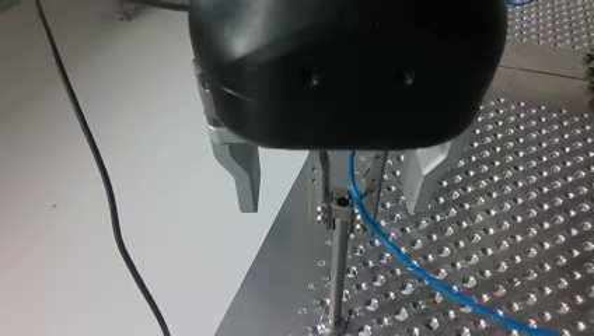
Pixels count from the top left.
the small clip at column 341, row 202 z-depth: 20.0 centimetres
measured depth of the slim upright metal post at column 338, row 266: 23.2 centimetres
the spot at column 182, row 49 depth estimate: 189.7 centimetres
